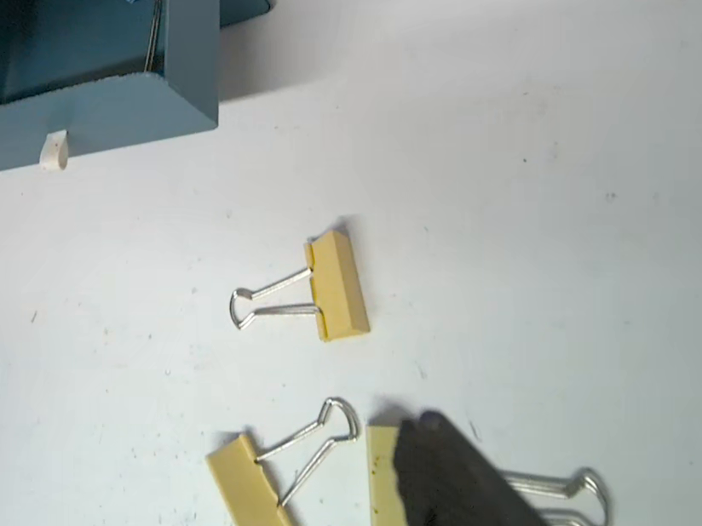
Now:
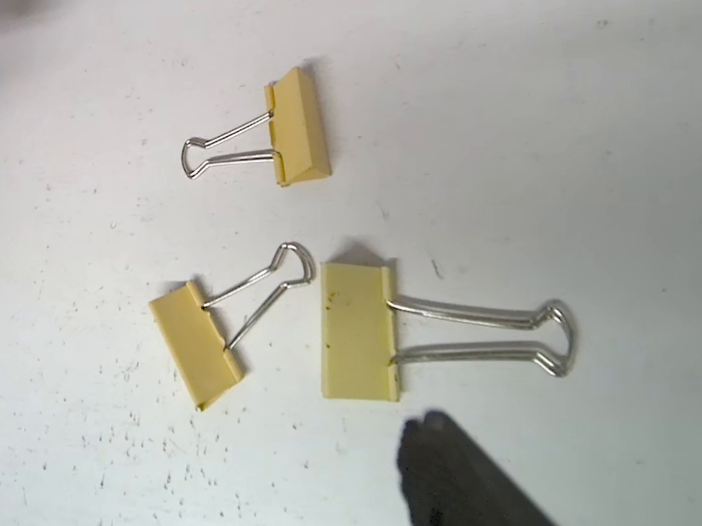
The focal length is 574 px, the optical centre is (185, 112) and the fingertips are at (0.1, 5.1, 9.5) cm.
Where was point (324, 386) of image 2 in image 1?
out of view
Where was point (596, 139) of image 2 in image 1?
[615, 308]
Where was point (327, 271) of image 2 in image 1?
[371, 433]
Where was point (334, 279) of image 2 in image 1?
[378, 442]
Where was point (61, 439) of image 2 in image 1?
out of view
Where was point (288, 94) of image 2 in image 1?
[326, 252]
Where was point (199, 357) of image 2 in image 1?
[253, 512]
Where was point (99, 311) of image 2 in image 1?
[156, 458]
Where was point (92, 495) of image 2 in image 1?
out of view
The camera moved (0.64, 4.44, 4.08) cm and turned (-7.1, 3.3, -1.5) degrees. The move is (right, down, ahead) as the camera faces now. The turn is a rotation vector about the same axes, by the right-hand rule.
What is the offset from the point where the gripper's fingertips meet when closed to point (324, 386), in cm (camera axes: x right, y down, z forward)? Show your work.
Same point in image 1: out of view, so can't triangulate
Estimated depth ≈ 24.2 cm
Right of the camera ≈ 5.8 cm
Down from the camera ≈ 10.8 cm
Offset = (right, down, depth) - fingertips = (5.8, 10.8, 24.2) - (0.1, 5.1, 9.5) = (5.7, 5.7, 14.7) cm
Between the fingers? no
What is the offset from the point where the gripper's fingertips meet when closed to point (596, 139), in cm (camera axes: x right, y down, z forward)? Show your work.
Same point in image 1: (615, 308)
Lens distortion: small, but non-square pixels can throw off triangulation
Estimated depth ≈ 23.9 cm
Right of the camera = (x - centre x) * depth / focal length = (596 - 185) * 23.9 / 574 = 17.1 cm
Down from the camera = (y - centre y) * depth / focal length = (139 - 112) * 23.9 / 574 = 1.1 cm
Offset = (right, down, depth) - fingertips = (17.1, 1.1, 23.9) - (0.1, 5.1, 9.5) = (17.0, -4.0, 14.4) cm
Between the fingers? no
